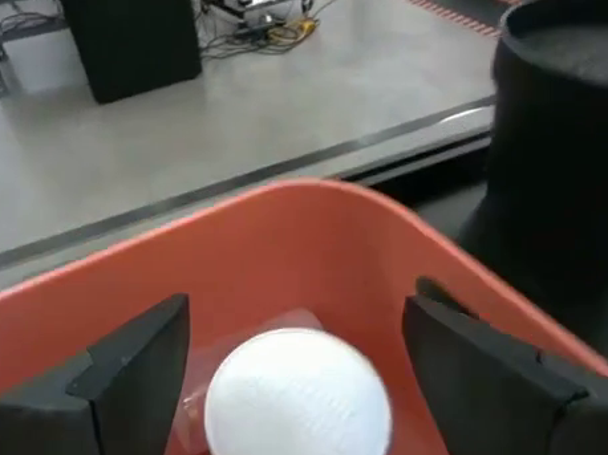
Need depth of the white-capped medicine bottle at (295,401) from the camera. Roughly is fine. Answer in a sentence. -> The camera is 4 inches from the white-capped medicine bottle at (295,401).
